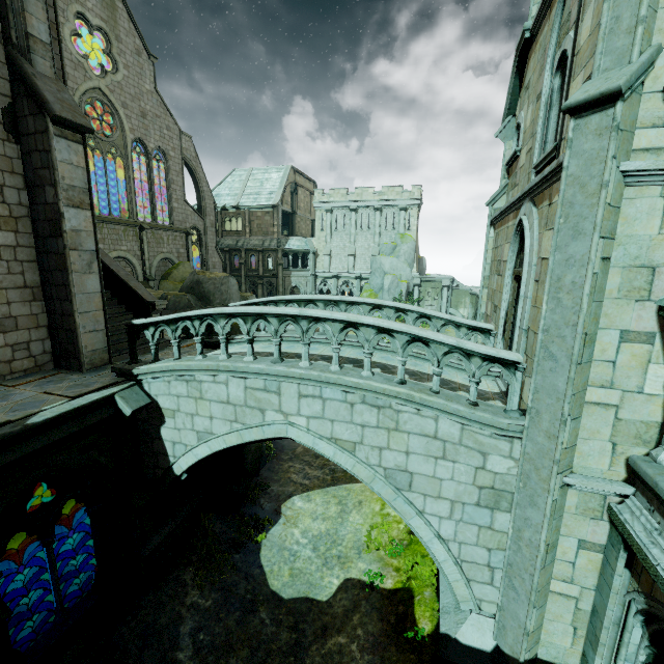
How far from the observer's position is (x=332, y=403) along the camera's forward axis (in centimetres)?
687

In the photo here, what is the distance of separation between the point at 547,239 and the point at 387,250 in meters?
37.3

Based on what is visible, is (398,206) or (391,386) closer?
(391,386)

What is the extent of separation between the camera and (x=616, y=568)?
5.24m

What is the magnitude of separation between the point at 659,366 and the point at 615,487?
6.51 ft

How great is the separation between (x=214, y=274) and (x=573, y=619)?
16746mm

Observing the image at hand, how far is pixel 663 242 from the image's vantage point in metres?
4.61

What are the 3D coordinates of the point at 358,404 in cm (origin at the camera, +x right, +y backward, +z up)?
(53, -670, -146)

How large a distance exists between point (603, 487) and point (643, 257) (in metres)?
3.56

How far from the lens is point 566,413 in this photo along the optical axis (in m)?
4.94

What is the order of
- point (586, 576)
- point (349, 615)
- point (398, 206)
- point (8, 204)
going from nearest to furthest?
point (586, 576), point (8, 204), point (349, 615), point (398, 206)

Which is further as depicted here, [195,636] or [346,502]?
[346,502]

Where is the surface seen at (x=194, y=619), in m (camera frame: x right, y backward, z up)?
(-3.44, -8.30, -7.19)

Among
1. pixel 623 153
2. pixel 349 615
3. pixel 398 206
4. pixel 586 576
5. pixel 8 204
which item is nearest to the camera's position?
pixel 623 153

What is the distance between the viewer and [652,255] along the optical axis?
4.67 metres

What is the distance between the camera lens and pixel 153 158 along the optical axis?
3019cm

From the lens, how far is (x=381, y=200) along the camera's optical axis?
1649 inches

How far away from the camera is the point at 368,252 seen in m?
43.6

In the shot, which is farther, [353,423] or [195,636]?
[195,636]

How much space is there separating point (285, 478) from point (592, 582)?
10751 millimetres

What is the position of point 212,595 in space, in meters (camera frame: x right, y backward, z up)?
(-3.23, -8.94, -7.08)

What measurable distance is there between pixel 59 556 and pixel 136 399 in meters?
24.8

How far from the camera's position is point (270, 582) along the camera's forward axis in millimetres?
9680
